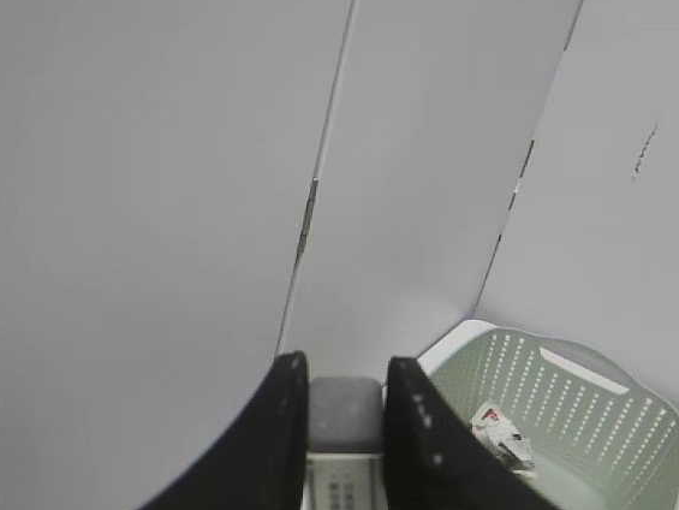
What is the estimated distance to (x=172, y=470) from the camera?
31.1cm

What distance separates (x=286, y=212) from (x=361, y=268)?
0.371ft

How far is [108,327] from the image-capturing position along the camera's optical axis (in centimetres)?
23.4

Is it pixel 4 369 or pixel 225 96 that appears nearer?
pixel 4 369

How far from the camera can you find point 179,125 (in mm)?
222

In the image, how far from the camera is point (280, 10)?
0.242 meters

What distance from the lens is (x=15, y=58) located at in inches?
6.47

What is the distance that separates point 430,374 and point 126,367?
212mm

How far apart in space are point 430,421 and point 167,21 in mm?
167

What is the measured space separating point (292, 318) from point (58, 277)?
16.5cm

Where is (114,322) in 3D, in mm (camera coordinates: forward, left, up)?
(235, 89, -27)

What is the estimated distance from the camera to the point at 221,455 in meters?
0.082

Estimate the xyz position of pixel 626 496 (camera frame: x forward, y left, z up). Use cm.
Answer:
(43.5, -20.6, -17.3)

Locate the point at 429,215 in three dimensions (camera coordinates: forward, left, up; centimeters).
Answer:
(46.8, -7.1, 3.1)

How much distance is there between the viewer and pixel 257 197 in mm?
278

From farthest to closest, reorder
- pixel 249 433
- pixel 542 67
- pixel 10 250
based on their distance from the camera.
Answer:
pixel 542 67, pixel 10 250, pixel 249 433

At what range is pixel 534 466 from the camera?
0.473 metres

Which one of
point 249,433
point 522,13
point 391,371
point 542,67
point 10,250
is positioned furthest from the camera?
point 542,67

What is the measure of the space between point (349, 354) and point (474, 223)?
20.3cm

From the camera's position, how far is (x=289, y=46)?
0.254 metres

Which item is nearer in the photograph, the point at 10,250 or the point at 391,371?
the point at 391,371

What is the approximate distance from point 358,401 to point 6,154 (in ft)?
0.439
